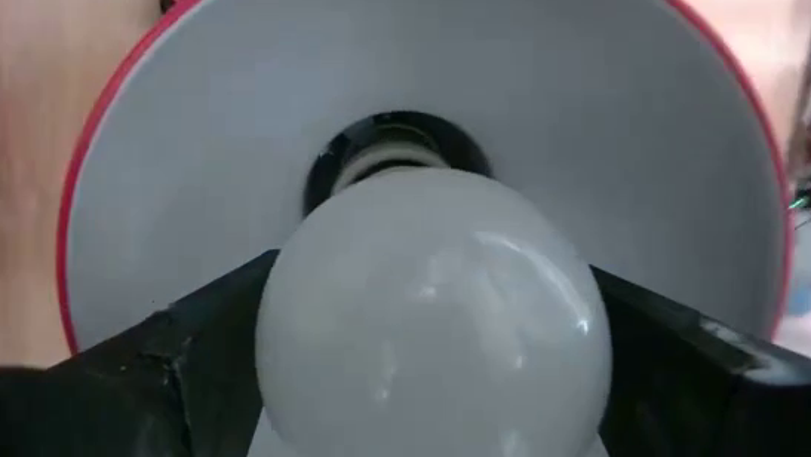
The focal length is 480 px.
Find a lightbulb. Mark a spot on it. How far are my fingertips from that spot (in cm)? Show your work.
Where the fingertips would meet: pixel (424, 275), depth ≈ 10.9 cm
Lightbulb: pixel (435, 350), depth ≈ 6.8 cm
Forward = object depth - fingertip depth = 6.8 - 10.9 = -4.1 cm
Right of the fingertips ≈ -0.2 cm
Down from the fingertips ≈ 0.4 cm
Total distance = √(forward² + right² + down²) = √((-4.1)² + (-0.2)² + 0.4²) = 4.1 cm
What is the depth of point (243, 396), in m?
0.081
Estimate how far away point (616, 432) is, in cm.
8.0
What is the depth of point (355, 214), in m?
0.076
